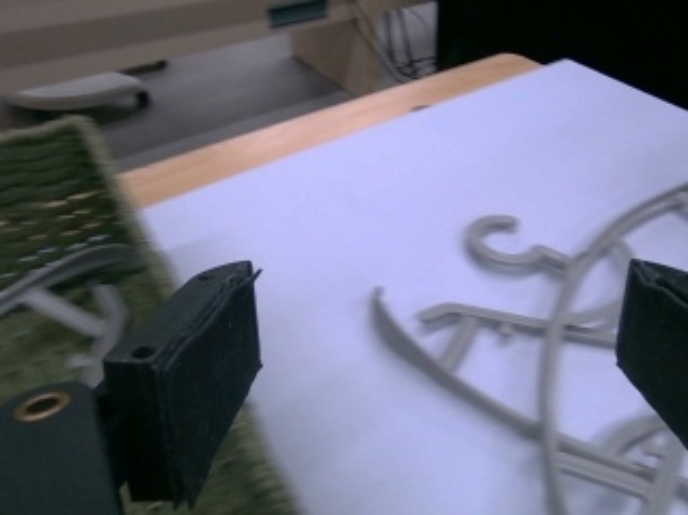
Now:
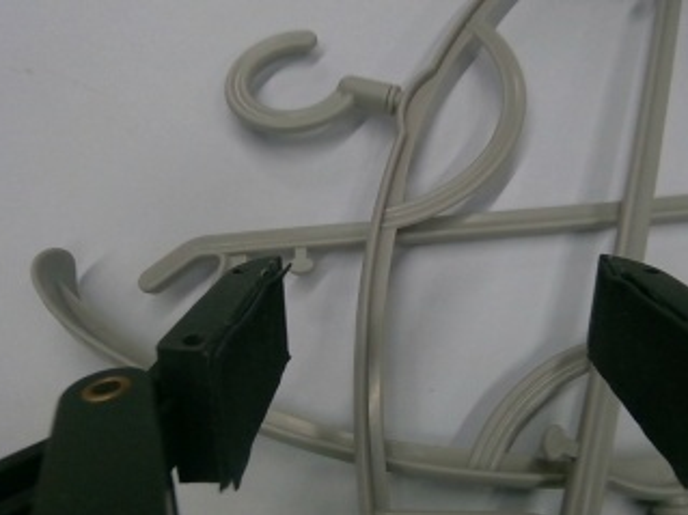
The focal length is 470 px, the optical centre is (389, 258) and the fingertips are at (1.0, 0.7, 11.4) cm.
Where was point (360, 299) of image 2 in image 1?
[538, 358]
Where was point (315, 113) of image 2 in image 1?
[515, 258]
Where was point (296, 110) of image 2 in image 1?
[504, 254]
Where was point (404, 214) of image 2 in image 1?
[566, 318]
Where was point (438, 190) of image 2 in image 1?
[585, 312]
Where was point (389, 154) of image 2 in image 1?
[555, 289]
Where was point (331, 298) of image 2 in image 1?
[518, 355]
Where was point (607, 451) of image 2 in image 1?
[679, 468]
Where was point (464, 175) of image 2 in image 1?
[603, 307]
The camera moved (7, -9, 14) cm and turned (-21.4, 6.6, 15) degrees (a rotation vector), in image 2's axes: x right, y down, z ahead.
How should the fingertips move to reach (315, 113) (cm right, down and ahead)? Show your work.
Same point in image 1: (515, 258)
Lens distortion: small
Without the rotation = (515, 258) rotated by (21.4, -6.6, -15) degrees = (438, 49)
Shift in x = 438 - 315 = 123 px
Pixels from centre = 438 - 389 = 49 px
Depth = (focal length · move right - pixels from centre · move ahead) / shift = (470 · 7 - 49 · 14) / 123 = (3290 - 686) / 123 = 2604 / 123 = 21.2 cm
Right of the camera = (x - centre x) · depth / focal length = (315 - 389) · 21.2 / 470 = -3.3 cm
Down from the camera = (y - centre y) · depth / focal length = (113 - 258) · 21.2 / 470 = -6.5 cm
From the fingertips = (right, down, depth) - fingertips = (-3.3, -6.5, 21.2) - (1.0, 0.7, 11.4) = (-4.3, -7.2, 9.8) cm
Is that point where the fingertips would close? no
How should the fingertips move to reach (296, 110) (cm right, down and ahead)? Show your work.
Same point in image 1: (504, 254)
Lens distortion: small
Without the rotation = (504, 254) rotated by (21.4, -6.6, -15) degrees = (426, 48)
Shift in x = 426 - 296 = 130 px
Pixels from centre = 426 - 389 = 37 px
Depth = (focal length · move right - pixels from centre · move ahead) / shift = (470 · 7 - 37 · 14) / 130 = (3290 - 518) / 130 = 2772 / 130 = 21.3 cm
Right of the camera = (x - centre x) · depth / focal length = (296 - 389) · 21.3 / 470 = -4.2 cm
Down from the camera = (y - centre y) · depth / focal length = (110 - 258) · 21.3 / 470 = -6.7 cm
From the fingertips = (right, down, depth) - fingertips = (-4.2, -6.7, 21.3) - (1.0, 0.7, 11.4) = (-5.2, -7.4, 9.9) cm
Is that point where the fingertips would close? no
